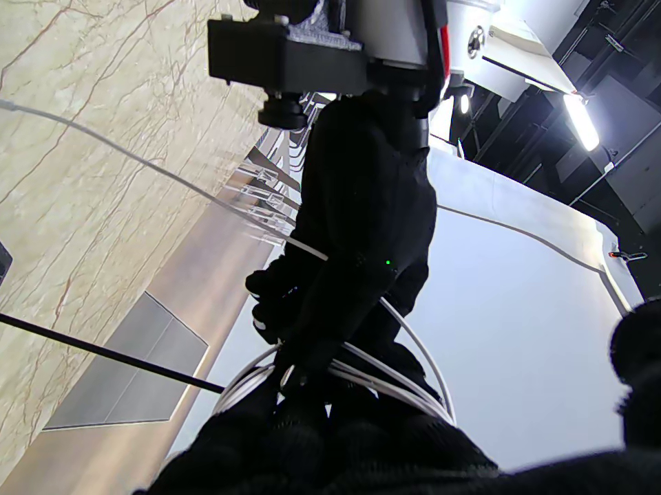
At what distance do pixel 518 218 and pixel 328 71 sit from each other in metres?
1.247

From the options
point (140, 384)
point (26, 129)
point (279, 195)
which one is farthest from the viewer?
point (279, 195)

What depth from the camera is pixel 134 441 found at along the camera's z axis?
1.621 feet

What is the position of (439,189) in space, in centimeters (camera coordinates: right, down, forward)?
(35.5, -18.9, 120.7)

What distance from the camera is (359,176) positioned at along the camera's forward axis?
0.519ft

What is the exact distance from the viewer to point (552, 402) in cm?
77.9

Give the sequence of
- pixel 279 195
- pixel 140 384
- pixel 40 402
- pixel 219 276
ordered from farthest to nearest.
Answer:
pixel 279 195
pixel 219 276
pixel 140 384
pixel 40 402

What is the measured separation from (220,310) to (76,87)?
44.5 cm

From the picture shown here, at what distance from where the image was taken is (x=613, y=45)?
11.578ft

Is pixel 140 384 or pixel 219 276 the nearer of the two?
pixel 140 384

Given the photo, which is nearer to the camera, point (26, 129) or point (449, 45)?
point (449, 45)

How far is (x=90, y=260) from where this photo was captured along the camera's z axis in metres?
0.385

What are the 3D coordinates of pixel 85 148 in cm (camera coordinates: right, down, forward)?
(-19.8, -8.0, 31.1)

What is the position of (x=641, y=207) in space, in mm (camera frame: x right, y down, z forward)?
(2263, -289, 2625)

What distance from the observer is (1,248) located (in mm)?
249

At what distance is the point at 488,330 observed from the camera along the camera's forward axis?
0.863 meters

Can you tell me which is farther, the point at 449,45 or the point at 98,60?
the point at 98,60

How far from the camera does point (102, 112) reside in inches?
12.26

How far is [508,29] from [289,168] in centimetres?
219.4

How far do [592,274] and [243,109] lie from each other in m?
1.124

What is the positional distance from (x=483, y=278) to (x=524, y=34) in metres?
2.246

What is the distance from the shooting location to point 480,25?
5.43 inches

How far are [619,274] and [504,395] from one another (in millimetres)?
741
